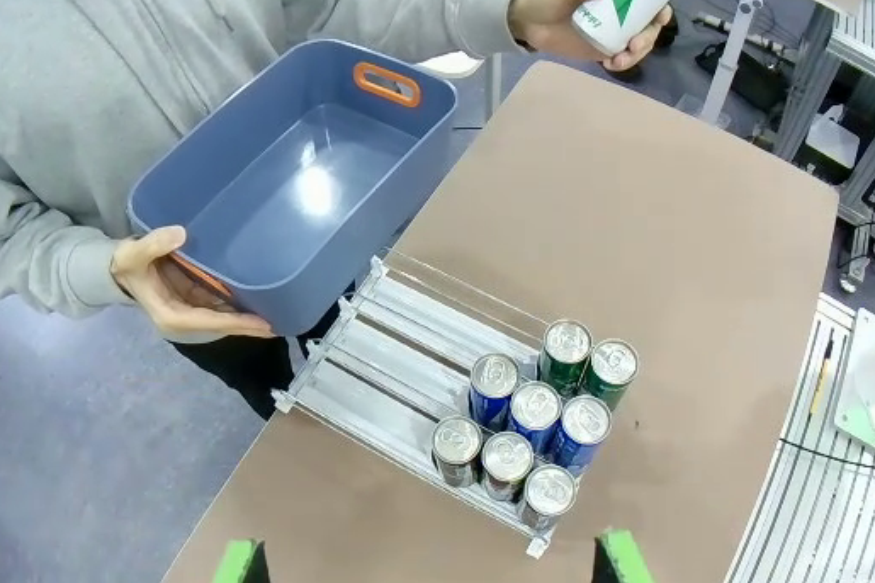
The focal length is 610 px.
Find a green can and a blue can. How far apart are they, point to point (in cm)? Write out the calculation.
Green can: at (568, 342), depth ≈ 63.1 cm
Blue can: at (587, 415), depth ≈ 59.5 cm
Offset across the image ≈ 7.4 cm
Depth offset = 63.1 - 59.5 = 3.6 cm
Distance = sqrt(offset across the image^2 + depth offset^2) = sqrt(7.4^2 + 3.6^2) = 8.2 cm
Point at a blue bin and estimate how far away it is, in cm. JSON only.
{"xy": [315, 164], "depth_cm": 63.1}
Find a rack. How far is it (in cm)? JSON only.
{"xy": [386, 373], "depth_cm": 77.8}
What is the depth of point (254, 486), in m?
0.730
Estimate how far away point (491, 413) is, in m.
0.649
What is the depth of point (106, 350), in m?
1.845
